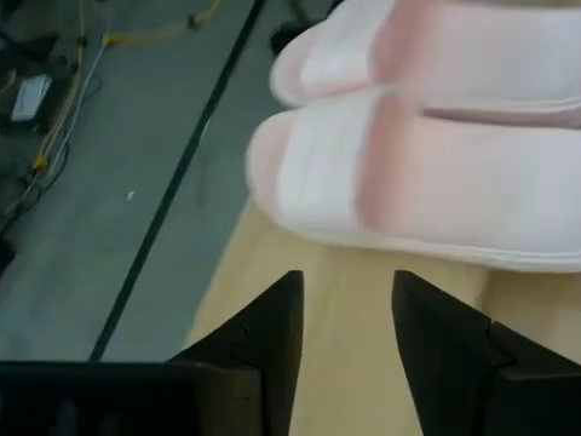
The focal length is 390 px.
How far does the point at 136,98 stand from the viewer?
2378 millimetres

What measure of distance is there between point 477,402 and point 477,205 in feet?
0.57

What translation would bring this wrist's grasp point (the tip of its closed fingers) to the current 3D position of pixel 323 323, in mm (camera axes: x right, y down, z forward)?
(6, 50, 152)

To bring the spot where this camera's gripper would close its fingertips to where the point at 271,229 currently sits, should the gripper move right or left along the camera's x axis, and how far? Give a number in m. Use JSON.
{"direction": "left", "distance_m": 0.030}

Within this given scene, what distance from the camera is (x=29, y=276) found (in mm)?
2226

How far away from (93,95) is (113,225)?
1136 mm

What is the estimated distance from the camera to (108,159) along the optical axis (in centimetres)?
227.2

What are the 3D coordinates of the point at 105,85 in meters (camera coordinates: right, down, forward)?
(-1.201, -0.864, 2.622)

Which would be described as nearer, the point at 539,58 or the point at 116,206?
the point at 539,58

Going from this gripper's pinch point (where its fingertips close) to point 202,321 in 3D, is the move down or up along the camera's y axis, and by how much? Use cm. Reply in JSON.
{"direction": "down", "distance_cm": 6.2}

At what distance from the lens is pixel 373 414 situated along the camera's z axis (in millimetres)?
224

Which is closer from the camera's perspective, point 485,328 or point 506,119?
point 485,328

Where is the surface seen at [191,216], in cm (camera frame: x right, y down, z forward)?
(-43.8, -0.7, 177.9)

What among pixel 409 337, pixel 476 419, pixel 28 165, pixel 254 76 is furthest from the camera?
pixel 28 165

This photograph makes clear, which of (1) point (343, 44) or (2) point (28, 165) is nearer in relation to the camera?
(1) point (343, 44)

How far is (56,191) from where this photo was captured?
7.968ft

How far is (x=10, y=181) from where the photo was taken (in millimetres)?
2679

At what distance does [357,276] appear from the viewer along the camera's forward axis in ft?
0.85

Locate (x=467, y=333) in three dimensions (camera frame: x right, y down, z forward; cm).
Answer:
(3.1, 2.0, 6.7)

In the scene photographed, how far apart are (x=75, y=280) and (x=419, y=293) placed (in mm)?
2237

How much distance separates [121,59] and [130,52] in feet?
0.25

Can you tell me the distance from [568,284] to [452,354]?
23.0cm

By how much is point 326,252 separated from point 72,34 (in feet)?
12.25

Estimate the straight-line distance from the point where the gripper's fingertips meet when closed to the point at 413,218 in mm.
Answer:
133

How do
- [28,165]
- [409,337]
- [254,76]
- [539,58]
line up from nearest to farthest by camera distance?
[409,337], [539,58], [254,76], [28,165]

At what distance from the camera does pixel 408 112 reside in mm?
249

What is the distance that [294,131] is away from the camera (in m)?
0.27
